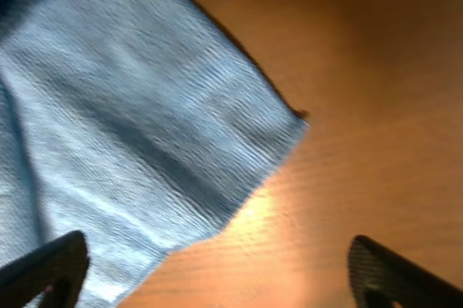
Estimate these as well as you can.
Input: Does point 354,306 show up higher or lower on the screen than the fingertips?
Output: Lower.
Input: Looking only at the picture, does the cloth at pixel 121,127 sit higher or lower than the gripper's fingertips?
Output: Higher.
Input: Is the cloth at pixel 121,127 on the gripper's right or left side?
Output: left
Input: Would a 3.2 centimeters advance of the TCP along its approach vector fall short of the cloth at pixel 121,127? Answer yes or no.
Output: Yes.
